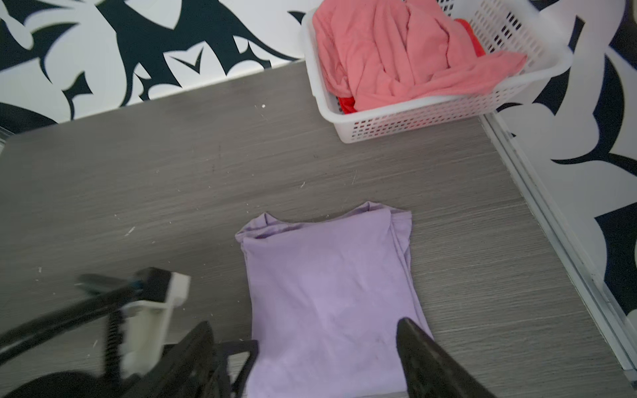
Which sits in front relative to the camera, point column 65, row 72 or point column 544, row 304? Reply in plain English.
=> Of point column 65, row 72 and point column 544, row 304, nearest the camera position is point column 544, row 304.
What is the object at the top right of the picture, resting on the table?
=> A white plastic basket holding clothes
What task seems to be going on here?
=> Folding laundry
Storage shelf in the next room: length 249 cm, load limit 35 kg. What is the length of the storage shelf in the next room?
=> 249 cm
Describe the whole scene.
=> A light purple piece of fabric lies on a grey wood-grain surface, with dark gripper parts showing at the bottom of the view. Behind it is a white plastic basket holding pink and red cloth. The surroundings have a bold black and white pattern.
